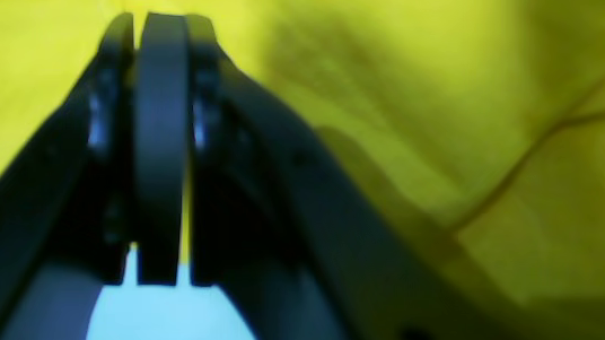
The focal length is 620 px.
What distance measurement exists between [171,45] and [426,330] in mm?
57

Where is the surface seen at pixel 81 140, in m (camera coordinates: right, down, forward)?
(-0.031, -0.004, 0.082)

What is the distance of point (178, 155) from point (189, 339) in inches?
5.85

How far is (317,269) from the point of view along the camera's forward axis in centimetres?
6.9

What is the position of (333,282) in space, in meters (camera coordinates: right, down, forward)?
(0.003, 0.011, 0.067)

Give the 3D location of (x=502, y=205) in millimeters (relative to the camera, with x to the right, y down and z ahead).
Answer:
(51, 9, 180)

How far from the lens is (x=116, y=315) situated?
234 mm

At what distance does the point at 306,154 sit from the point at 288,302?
0.020 meters

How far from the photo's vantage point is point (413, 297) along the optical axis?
0.222 feet

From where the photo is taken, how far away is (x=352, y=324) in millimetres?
63

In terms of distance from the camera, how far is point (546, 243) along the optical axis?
176 millimetres

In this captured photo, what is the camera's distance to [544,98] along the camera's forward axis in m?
0.169

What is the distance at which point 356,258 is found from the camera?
0.232 ft

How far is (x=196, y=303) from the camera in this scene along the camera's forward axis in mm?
218

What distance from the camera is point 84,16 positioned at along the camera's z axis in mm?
228
